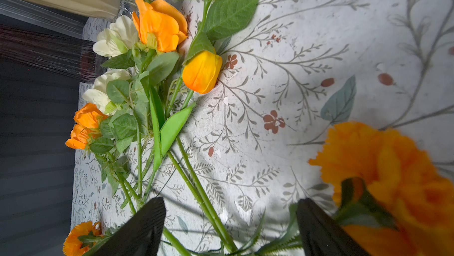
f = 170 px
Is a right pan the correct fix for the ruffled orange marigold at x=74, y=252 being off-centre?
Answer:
no
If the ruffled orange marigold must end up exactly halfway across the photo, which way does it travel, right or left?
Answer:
right
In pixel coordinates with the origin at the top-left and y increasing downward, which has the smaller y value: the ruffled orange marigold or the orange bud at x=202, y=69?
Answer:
the orange bud
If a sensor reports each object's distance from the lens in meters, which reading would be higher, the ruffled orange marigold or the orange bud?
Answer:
the ruffled orange marigold
